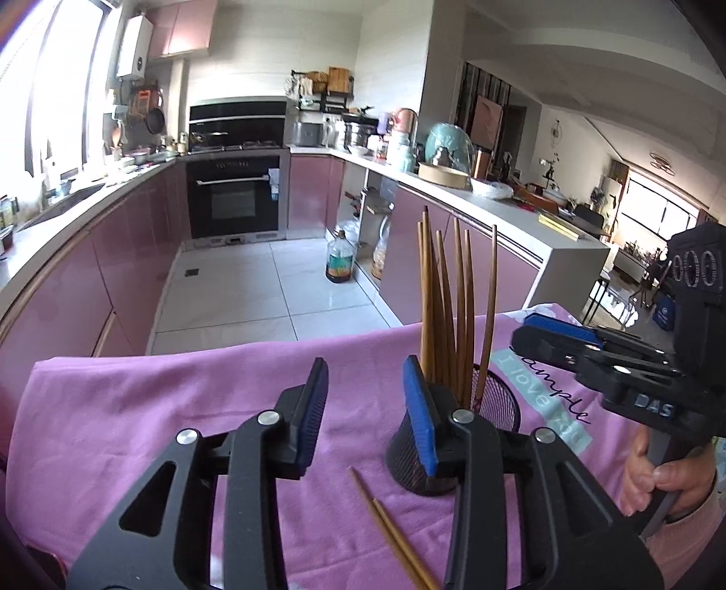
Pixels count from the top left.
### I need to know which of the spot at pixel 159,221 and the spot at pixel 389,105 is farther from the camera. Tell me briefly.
The more distant is the spot at pixel 389,105.

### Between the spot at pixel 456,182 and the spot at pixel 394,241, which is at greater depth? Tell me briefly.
The spot at pixel 394,241 sits farther back.

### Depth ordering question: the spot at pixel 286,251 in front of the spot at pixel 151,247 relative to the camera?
No.

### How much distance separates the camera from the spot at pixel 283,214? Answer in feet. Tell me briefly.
The camera is 7.0 ft from the spot at pixel 283,214.

